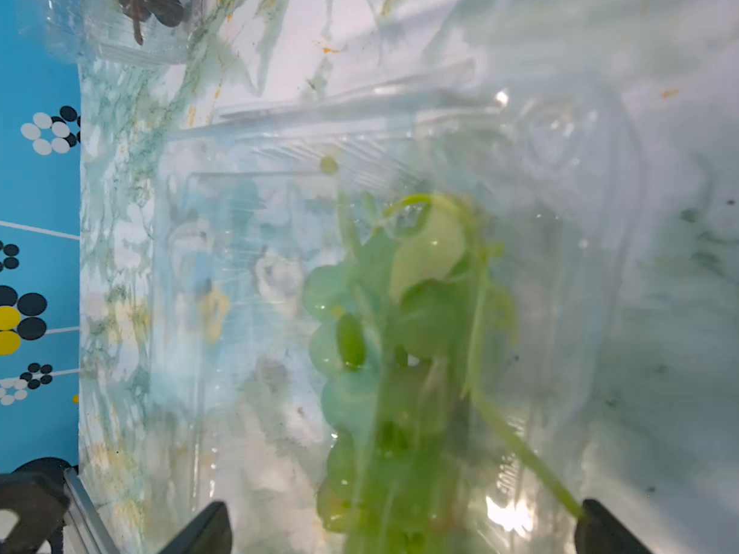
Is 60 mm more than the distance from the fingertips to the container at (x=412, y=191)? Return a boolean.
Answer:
False
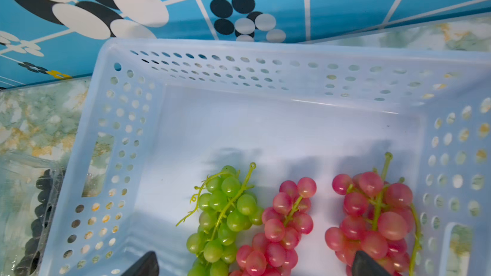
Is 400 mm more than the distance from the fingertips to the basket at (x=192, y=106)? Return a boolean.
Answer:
True
